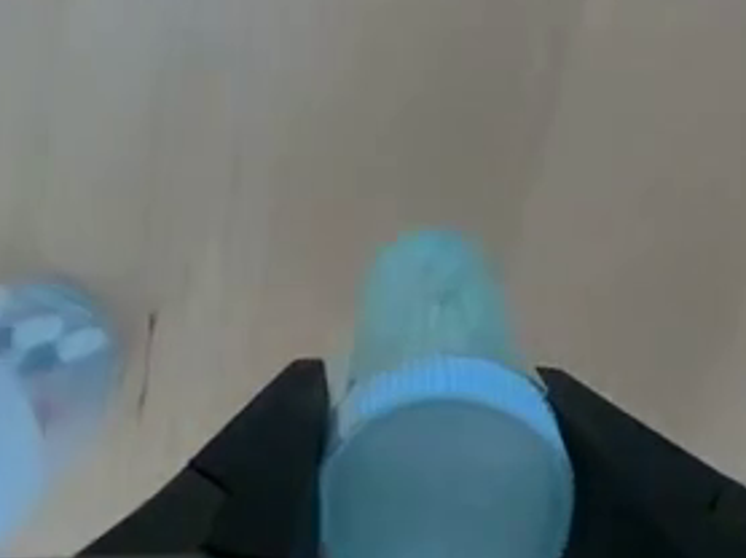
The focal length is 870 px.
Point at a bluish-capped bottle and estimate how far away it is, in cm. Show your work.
Position in the image: (441, 473)
Edges: (334, 423), (556, 423)
Span in the image = 556 - 334 = 222 px
Physical span ~ 2.1 cm
Depth = focal length * physical span / span in the image = 870 * 2.1 / 222 = 8.2 cm
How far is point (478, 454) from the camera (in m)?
0.08
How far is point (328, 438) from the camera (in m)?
0.09
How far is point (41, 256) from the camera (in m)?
0.17
